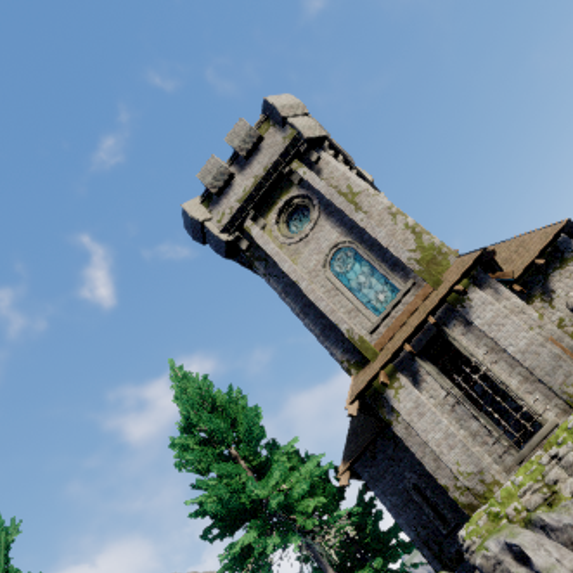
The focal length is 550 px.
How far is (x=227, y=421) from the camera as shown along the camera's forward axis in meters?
20.5

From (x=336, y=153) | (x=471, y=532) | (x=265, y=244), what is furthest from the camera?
(x=336, y=153)

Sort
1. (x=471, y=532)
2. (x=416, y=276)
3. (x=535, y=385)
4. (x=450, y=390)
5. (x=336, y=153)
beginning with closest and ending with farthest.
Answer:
1. (x=471, y=532)
2. (x=535, y=385)
3. (x=450, y=390)
4. (x=416, y=276)
5. (x=336, y=153)

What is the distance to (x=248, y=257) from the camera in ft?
85.2

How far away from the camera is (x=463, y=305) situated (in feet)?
58.1

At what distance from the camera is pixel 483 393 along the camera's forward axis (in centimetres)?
1850

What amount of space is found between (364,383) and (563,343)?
6.72m

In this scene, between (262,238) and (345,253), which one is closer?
(345,253)

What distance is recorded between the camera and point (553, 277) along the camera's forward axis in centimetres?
1932

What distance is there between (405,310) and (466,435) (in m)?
5.00

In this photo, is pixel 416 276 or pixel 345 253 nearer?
pixel 416 276

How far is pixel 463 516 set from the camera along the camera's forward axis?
18.0 m

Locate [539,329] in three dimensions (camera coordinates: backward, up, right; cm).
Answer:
(-1594, -130, 773)

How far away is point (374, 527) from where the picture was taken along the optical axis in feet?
69.6

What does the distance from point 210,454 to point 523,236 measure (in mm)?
14592

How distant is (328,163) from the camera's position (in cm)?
2495

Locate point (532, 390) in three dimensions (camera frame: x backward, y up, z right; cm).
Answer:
(-1538, -307, 733)

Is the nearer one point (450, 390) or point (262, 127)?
point (450, 390)

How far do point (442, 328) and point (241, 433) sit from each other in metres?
8.11

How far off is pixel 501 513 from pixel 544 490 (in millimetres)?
1370

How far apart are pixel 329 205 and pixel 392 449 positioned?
1035 cm

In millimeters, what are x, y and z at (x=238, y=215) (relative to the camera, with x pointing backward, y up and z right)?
(-26412, 3084, -2014)

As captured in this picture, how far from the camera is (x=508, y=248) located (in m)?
21.7
